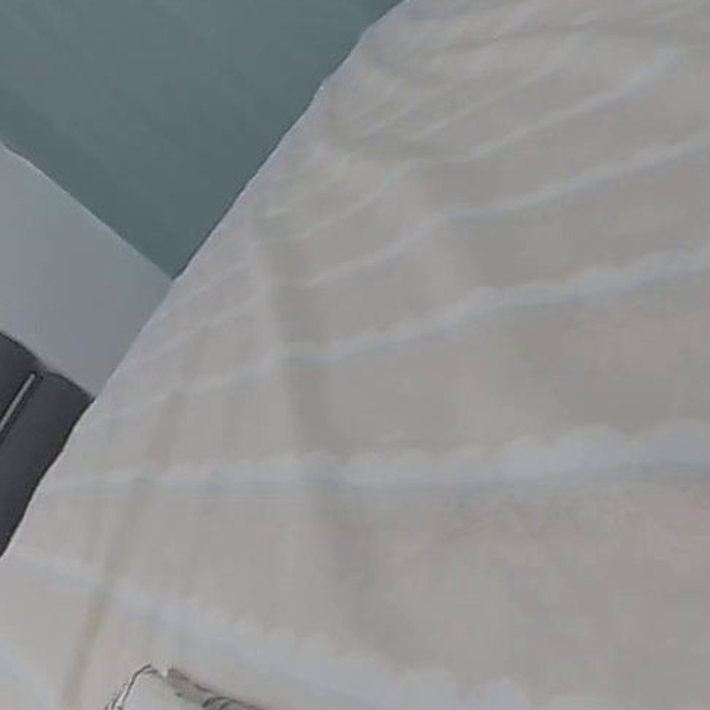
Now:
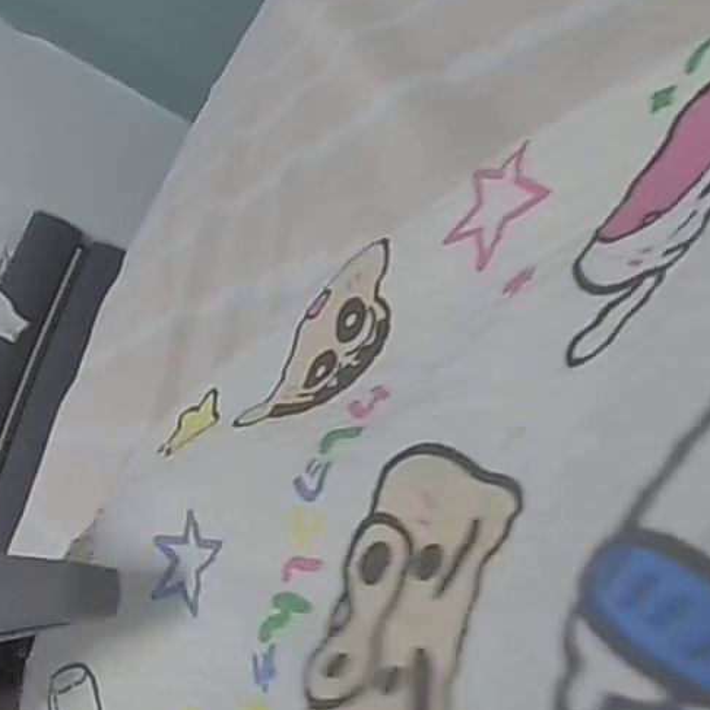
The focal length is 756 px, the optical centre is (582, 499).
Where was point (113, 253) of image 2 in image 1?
[68, 392]
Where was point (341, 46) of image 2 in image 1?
[274, 348]
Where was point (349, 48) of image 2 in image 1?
[280, 359]
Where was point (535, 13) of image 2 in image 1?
[421, 449]
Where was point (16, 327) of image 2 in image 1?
out of view
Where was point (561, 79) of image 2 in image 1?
[424, 559]
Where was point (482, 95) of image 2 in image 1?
[366, 527]
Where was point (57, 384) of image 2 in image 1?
out of view
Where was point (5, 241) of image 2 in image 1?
out of view
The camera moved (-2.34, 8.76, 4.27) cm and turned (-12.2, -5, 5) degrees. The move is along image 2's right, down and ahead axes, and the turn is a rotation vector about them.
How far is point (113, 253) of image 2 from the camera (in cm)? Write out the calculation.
Match in image 1: (68, 392)
Lens distortion: too large to triangulate
Depth ~ 185.5 cm
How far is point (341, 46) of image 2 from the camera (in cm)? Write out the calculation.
Match in image 1: (274, 348)
Lens distortion: too large to triangulate
Depth ~ 37.3 cm
